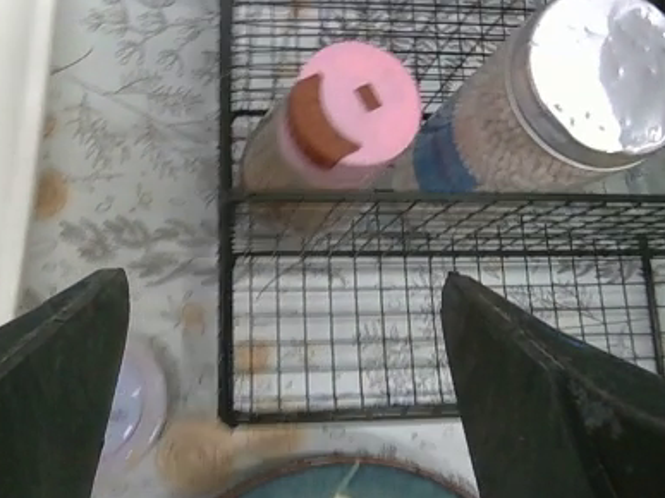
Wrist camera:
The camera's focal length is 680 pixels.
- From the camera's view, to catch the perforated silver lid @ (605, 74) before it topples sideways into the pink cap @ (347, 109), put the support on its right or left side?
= left
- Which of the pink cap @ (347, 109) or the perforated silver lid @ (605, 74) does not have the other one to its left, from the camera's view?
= the pink cap
